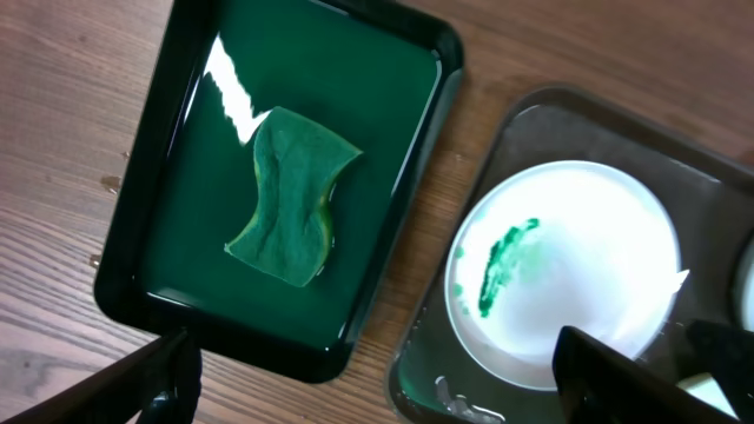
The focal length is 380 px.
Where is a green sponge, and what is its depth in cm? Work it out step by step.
Location: (280, 245)
Opposite edges: (266, 273), (315, 122)
Size in the image = √((315 - 266)² + (273 - 122)²) = 159 px
True size ≈ 11.2 cm
Depth = focal length · true size / size in the image = 380 · 11.2 / 159 = 26.8 cm
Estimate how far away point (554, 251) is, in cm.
31.1
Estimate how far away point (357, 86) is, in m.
0.286
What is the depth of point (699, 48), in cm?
29.6
